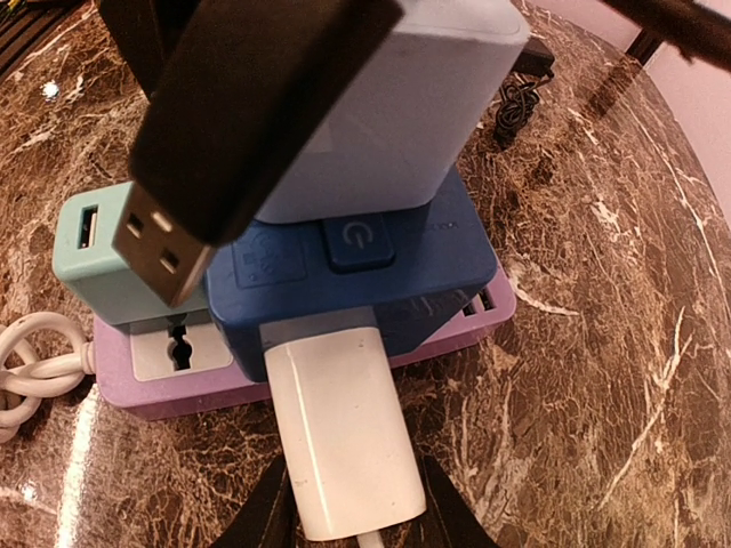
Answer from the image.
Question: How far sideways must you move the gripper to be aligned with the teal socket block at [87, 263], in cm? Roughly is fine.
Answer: 6 centimetres to the left to line up with the teal socket block at [87, 263].

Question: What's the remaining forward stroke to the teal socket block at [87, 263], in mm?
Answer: 8 millimetres or so.

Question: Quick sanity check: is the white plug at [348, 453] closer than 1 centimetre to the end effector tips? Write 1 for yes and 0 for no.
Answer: 0

